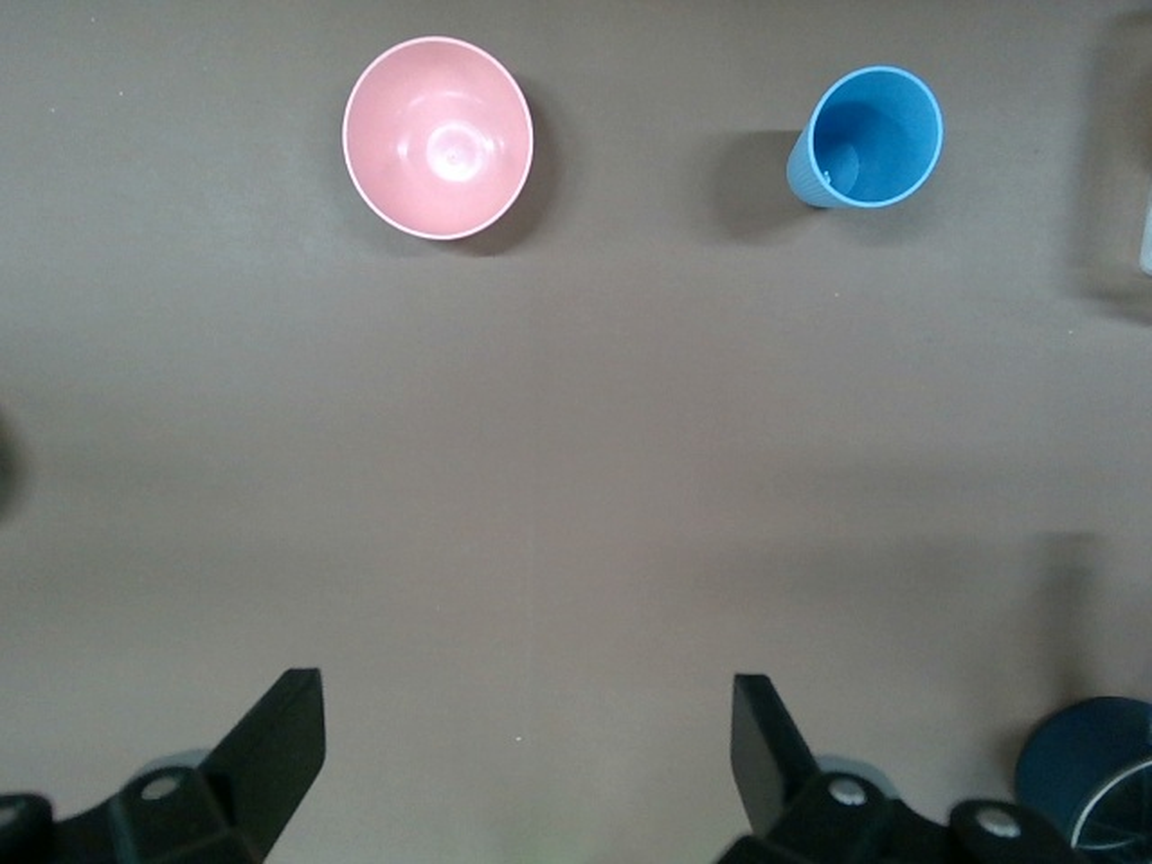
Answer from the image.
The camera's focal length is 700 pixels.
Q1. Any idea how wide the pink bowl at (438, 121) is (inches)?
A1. 5.3

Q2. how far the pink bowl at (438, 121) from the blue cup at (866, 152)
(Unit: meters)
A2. 0.322

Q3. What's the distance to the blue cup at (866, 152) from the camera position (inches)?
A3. 20.2

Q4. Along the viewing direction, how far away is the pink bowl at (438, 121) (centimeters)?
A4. 52.7

